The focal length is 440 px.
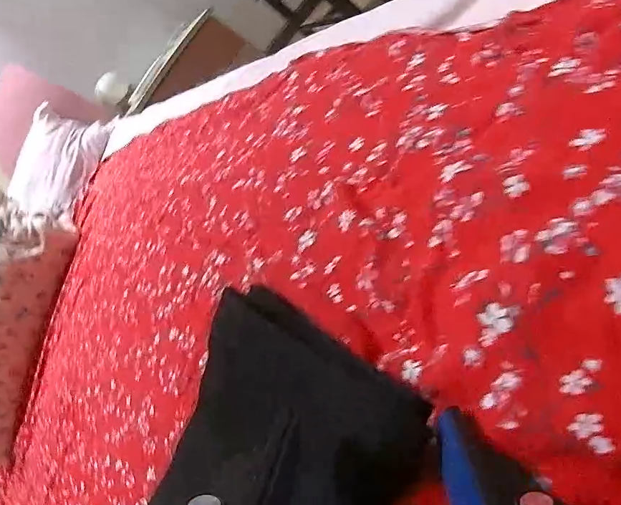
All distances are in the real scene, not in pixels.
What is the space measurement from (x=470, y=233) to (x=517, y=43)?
9.1 centimetres

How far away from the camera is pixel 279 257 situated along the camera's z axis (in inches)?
9.55

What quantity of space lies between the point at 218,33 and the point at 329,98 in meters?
1.427

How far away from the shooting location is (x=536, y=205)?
120mm

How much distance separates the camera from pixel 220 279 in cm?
29.3

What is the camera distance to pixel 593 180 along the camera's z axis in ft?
0.344

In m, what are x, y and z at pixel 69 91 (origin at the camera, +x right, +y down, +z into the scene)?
(-0.924, -0.630, 1.421)

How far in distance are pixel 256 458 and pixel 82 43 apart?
1915mm

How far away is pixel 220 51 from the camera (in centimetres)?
147.6

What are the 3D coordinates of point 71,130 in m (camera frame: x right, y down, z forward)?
(-0.859, -0.453, 1.376)

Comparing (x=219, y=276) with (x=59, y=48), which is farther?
(x=59, y=48)

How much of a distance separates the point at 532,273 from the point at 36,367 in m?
1.154

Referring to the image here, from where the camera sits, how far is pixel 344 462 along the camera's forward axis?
0.412 ft

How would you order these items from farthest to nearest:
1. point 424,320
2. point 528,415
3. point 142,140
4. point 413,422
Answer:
point 142,140, point 424,320, point 413,422, point 528,415

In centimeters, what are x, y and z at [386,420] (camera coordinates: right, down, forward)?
(2.2, 4.9, 12.2)

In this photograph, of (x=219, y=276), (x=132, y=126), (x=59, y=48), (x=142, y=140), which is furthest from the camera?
(x=59, y=48)

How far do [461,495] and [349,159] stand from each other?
17.8 centimetres

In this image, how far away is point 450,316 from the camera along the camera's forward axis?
13.3cm

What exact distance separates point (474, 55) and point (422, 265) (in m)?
0.105

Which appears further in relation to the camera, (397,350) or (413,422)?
(397,350)

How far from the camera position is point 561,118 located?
124 millimetres

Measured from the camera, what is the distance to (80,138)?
135.2 centimetres

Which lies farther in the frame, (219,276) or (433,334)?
(219,276)
